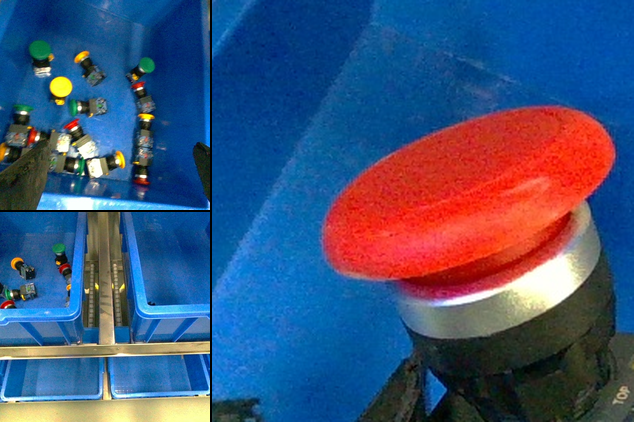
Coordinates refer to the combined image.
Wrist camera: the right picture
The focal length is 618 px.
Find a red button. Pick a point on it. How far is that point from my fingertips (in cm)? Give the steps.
Where the fingertips would meet: at (554, 374), depth ≈ 10.0 cm
Red button: at (477, 190), depth ≈ 6.8 cm
Forward = object depth − fingertip depth = 6.8 − 10.0 = -3.2 cm
Right of the fingertips ≈ -1.1 cm
Down from the fingertips ≈ -2.8 cm
Straight-line distance = √(forward² + right² + down²) = √((-3.2)² + (-1.1)² + (-2.8)²) = 4.4 cm
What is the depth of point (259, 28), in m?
0.298
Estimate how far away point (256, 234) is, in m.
0.408
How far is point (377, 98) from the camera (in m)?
0.505
